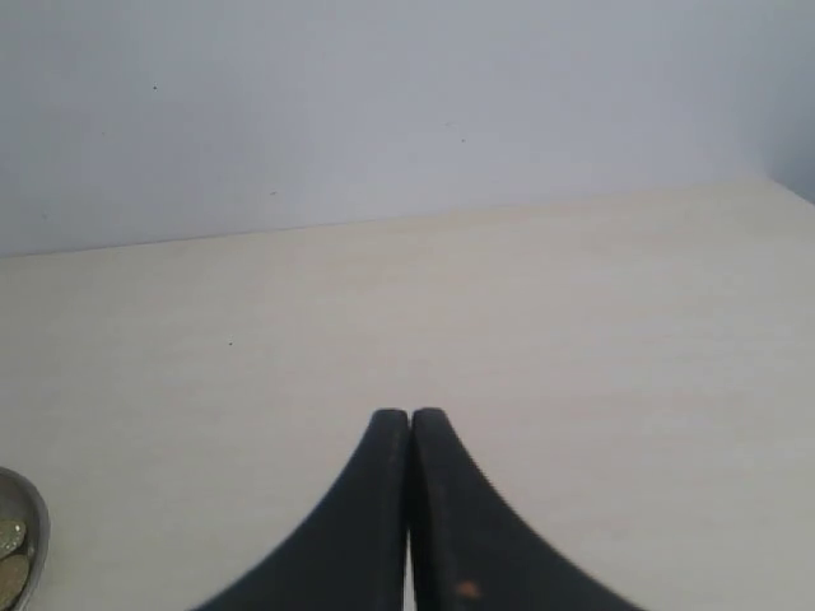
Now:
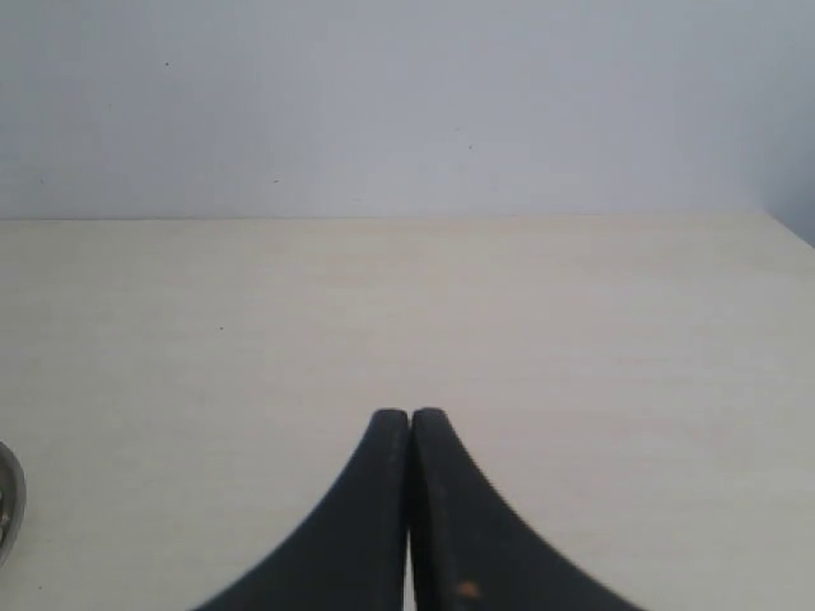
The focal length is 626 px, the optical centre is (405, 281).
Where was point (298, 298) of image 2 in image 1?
[303, 307]
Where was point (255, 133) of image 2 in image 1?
[248, 147]
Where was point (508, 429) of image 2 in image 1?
[520, 420]
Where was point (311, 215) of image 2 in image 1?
[311, 223]
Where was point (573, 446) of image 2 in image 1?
[586, 432]
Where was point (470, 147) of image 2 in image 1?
[463, 140]
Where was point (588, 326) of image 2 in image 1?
[595, 310]
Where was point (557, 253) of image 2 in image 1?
[559, 239]
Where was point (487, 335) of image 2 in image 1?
[493, 328]
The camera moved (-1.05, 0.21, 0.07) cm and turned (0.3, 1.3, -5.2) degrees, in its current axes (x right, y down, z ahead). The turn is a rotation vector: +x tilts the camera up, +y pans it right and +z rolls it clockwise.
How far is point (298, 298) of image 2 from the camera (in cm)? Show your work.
In image 1: (303, 307)
Lens distortion: small
With the camera's turn undone = (303, 307) rotated by (-0.3, -1.3, 5.2) degrees = (286, 300)
Shift in x = 286 - 298 = -12 px
Pixels from centre = 286 - 405 = -119 px
Depth = (focal length * move right - pixels from centre * move ahead) / shift = (626 * (-1.05) - (-119) * 0.07) / (-12) = (-657.3 - (-8.33)) / (-12) = -648.97 / (-12) = 54.1 cm
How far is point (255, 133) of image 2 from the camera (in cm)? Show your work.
In image 1: (248, 147)
Lens distortion: small
With the camera's turn undone = (248, 147) rotated by (-0.3, -1.3, 5.2) degrees = (246, 135)
Shift in x = 246 - 255 = -9 px, too small to triangulate
Estimated depth: about 64.8 cm
